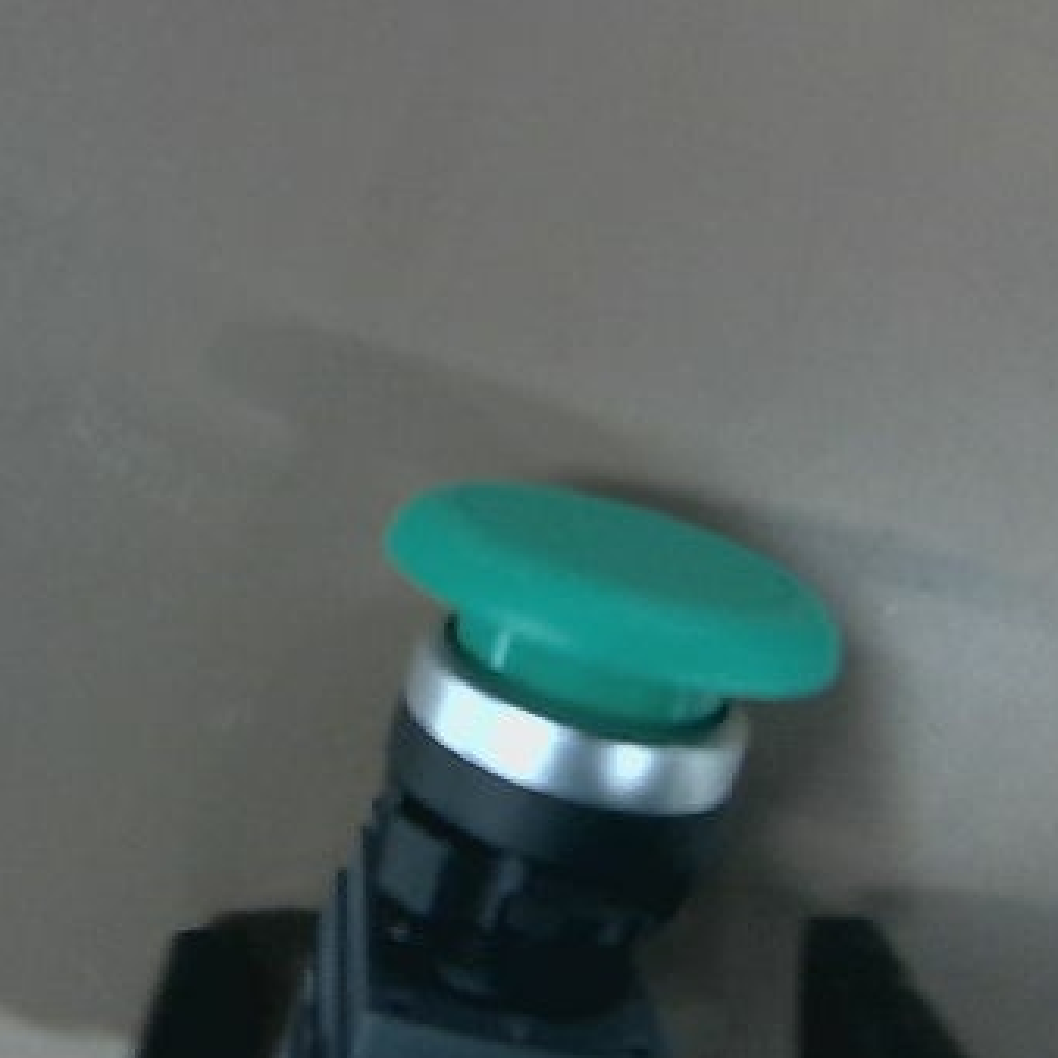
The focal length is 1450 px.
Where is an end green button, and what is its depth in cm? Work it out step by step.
Pixel: (630, 621)
Endpoints: (386, 535), (817, 689)
Apparent size = √((817 - 386)² + (689 - 535)²) = 458 px
Real size ≈ 3.8 cm
Distance = focal length · real size / apparent size = 1450 · 3.8 / 458 = 12.0 cm
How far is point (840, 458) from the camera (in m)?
0.149
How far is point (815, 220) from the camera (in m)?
0.145
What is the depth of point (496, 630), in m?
0.121
